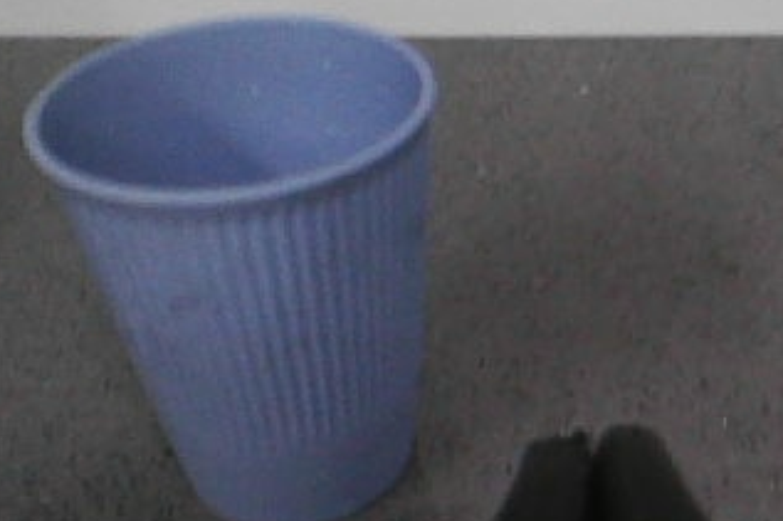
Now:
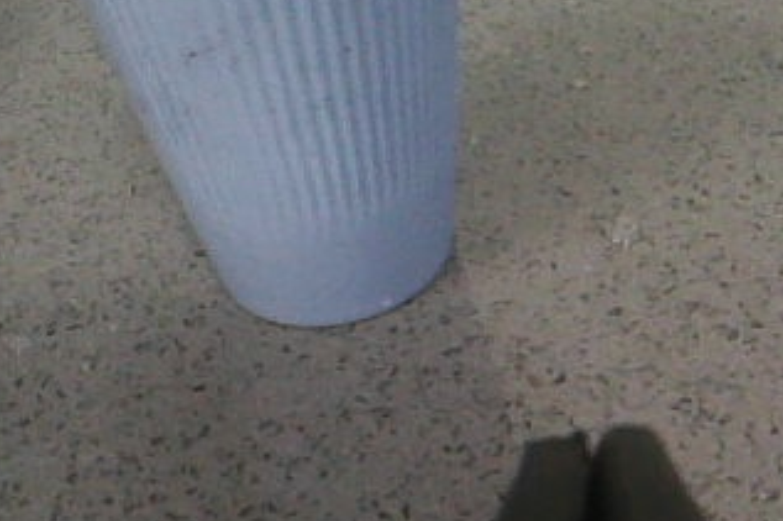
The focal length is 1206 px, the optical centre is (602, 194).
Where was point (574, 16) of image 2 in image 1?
[534, 211]
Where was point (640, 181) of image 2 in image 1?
[593, 385]
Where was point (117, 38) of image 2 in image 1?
[111, 276]
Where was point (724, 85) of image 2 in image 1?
[674, 287]
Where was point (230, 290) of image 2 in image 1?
[199, 495]
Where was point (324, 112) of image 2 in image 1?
[300, 345]
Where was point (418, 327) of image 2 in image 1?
out of view
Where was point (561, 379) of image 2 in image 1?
out of view
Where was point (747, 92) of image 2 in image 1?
[695, 295]
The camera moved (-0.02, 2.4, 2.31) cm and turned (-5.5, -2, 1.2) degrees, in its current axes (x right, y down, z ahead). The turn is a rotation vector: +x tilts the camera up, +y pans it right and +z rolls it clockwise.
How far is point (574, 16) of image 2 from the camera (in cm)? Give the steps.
Match in image 1: (534, 211)
Lens distortion: small
Without the rotation = (534, 211) rotated by (5.5, 2, -1.2) degrees = (575, 96)
Parallax in y = 96 − 16 = 80 px
Pixels from centre = 96 − 194 = -98 px
Depth = (focal length × move down − pixels from centre × move ahead) / parallax = (1206 × 2.4 − (-98) × 2.31) / 80 = (2894.4 − (-226.38)) / 80 = 3120.78 / 80 = 39.0 cm
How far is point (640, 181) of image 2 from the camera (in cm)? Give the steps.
Match in image 1: (593, 385)
Lens distortion: small
Without the rotation = (593, 385) rotated by (5.5, 2, -1.2) degrees = (638, 268)
Parallax in y = 268 − 181 = 87 px
Pixels from centre = 268 − 194 = 74 px
Depth = (focal length × move down − pixels from centre × move ahead) / parallax = (1206 × 2.4 − 74 × 2.31) / 87 = (2894.4 − 170.94) / 87 = 2723.46 / 87 = 31.3 cm
